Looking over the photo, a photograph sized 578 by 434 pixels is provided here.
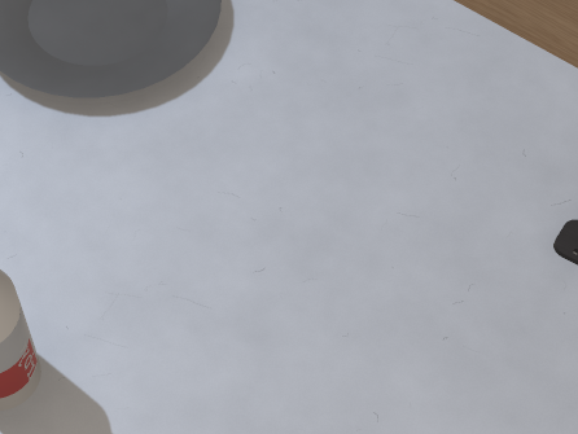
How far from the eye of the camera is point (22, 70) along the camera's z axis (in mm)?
689

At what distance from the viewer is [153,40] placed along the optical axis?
0.720 m

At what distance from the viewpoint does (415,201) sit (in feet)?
2.163

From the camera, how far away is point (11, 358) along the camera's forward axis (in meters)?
0.534

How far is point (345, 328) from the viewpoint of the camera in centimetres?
60.8

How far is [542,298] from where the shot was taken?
0.624 meters

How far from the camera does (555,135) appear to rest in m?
0.692
